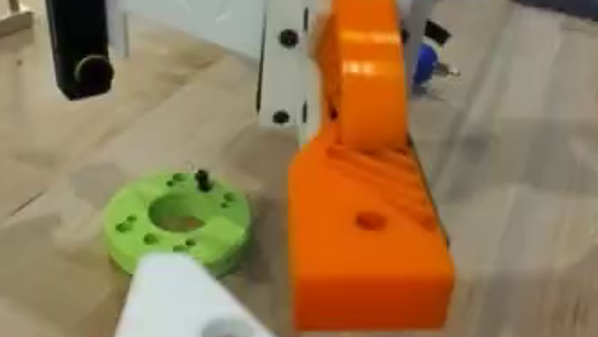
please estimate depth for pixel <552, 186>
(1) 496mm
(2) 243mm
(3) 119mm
1
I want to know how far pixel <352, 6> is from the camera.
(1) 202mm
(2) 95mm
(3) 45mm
1
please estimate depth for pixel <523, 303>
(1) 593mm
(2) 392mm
2
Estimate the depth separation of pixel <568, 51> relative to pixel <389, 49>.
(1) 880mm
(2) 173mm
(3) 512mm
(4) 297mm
3
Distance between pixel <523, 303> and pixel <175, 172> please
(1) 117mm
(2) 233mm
2
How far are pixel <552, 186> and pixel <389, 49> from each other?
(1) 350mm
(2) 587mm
1
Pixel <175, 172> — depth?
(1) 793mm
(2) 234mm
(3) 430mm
3
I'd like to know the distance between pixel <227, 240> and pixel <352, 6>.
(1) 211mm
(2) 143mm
1
